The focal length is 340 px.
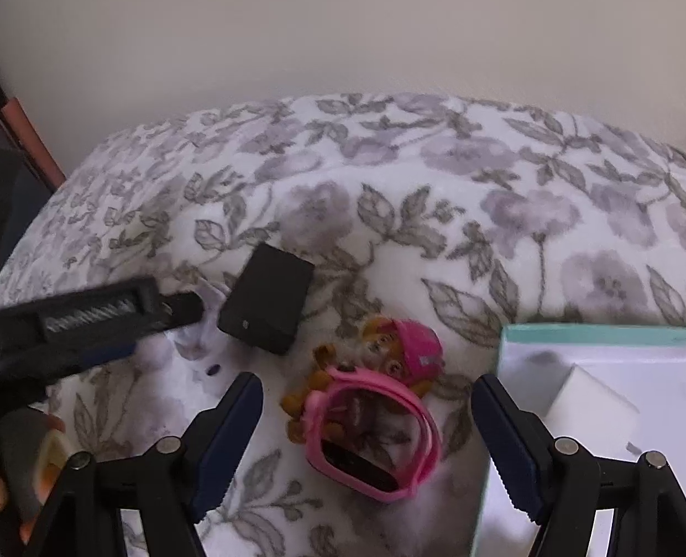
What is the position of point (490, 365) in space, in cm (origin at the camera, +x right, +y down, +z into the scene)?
(7.4, 4.4, 15.7)

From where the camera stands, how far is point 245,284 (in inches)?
6.90

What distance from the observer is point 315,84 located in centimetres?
38.0

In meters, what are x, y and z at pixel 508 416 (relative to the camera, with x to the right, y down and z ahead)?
(0.043, 0.036, 0.076)

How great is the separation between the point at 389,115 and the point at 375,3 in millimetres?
135

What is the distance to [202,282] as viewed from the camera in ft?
0.79

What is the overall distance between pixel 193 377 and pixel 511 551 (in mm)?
202

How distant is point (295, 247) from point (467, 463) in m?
0.17

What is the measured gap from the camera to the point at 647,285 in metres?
0.15

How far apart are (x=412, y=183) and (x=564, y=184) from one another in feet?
0.39

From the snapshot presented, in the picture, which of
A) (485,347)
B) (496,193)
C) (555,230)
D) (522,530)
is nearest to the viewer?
(522,530)

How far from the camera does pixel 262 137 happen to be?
34.7cm

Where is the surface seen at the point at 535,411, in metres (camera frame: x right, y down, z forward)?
(0.091, 0.064, 0.134)

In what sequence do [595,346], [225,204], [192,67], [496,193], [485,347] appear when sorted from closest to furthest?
1. [595,346]
2. [485,347]
3. [496,193]
4. [225,204]
5. [192,67]

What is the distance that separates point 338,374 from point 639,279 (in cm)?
19.2

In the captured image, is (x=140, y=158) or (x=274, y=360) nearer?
(x=274, y=360)

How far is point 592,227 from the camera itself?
0.598ft

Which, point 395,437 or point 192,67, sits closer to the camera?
point 395,437

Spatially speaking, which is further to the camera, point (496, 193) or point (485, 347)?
point (496, 193)

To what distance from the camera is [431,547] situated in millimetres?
114

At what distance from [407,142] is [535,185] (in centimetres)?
11.6

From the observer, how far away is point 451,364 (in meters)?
0.16

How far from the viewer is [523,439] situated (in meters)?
0.07
